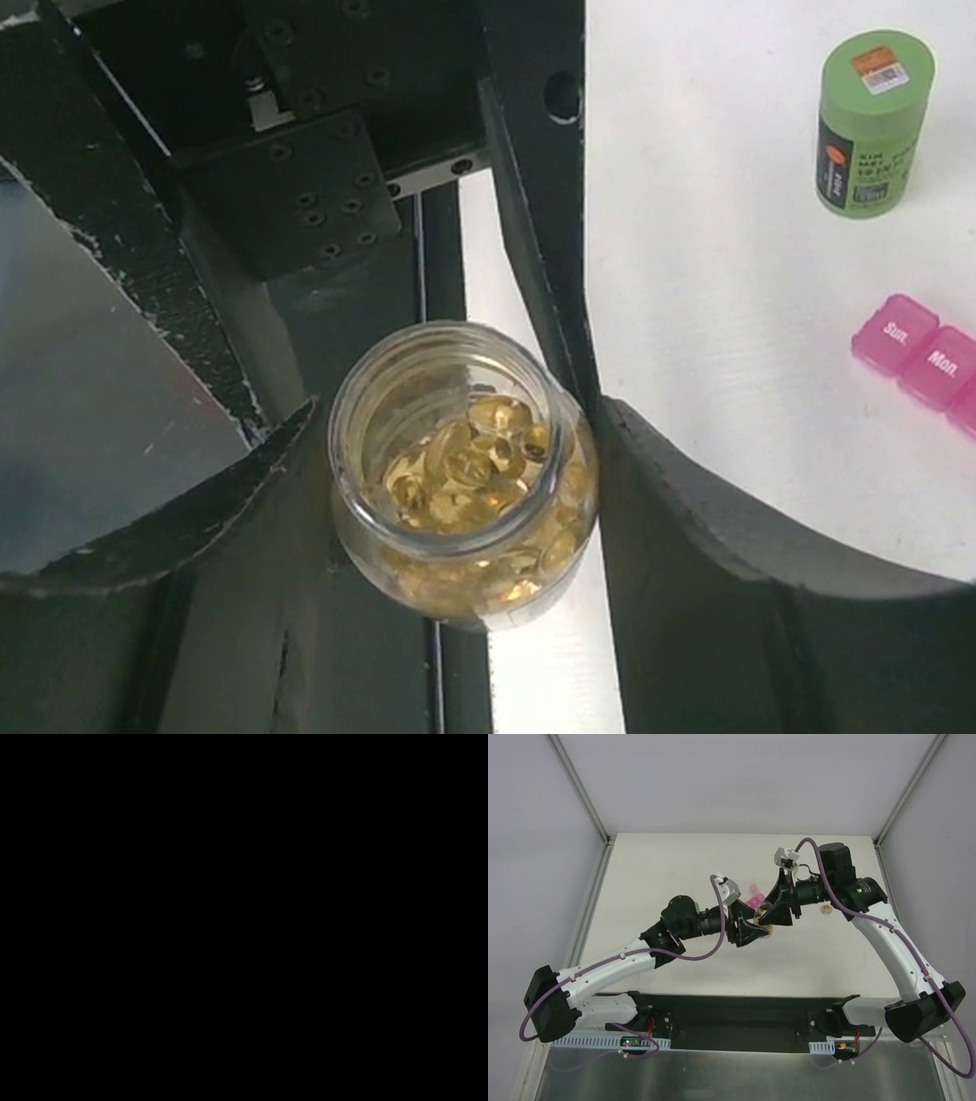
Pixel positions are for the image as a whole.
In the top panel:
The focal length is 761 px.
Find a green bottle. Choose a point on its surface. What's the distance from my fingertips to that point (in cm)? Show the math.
Where the fingertips would meet: at (469, 419), depth ≈ 14.9 cm
Green bottle: at (874, 125), depth ≈ 36.3 cm
Ahead = object depth - fingertip depth = 36.3 - 14.9 = 21.4 cm
Right of the fingertips ≈ 19.3 cm
Down from the fingertips ≈ -11.6 cm
Straight-line distance = √(ahead² + right² + down²) = √(21.4² + 19.3² + (-11.6)²) = 31.1 cm
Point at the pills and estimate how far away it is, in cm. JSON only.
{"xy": [471, 479], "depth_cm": 15.7}
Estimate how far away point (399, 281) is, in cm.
54.4
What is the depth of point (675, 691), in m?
0.08
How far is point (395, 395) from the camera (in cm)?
16.6
